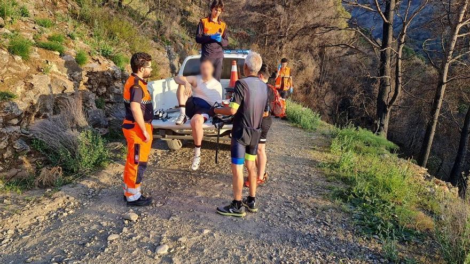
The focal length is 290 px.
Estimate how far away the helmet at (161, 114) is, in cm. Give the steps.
Edges: (153, 114), (167, 114)
Real size ≈ 24.5 cm
Size in the image = 167 − 153 = 14 px
Depth = focal length × real size ÷ size in the image = 290 × 24.5 ÷ 14 = 507.5 cm
